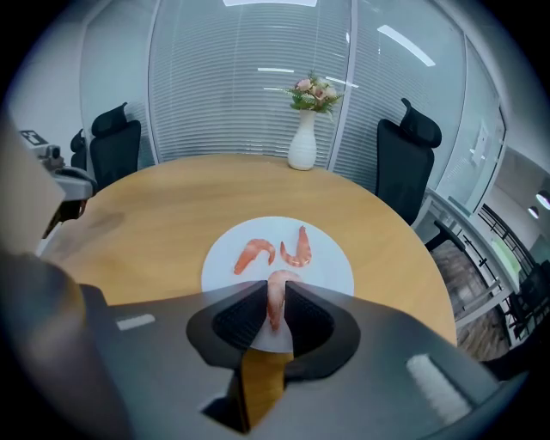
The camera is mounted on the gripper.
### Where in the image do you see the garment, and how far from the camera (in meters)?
I can't find the garment in this picture.

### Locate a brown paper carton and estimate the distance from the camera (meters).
I can't find the brown paper carton in this picture.

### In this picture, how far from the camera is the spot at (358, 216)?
Approximately 0.231 m.

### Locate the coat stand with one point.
I can't find the coat stand in this picture.

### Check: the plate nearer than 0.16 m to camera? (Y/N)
Y.

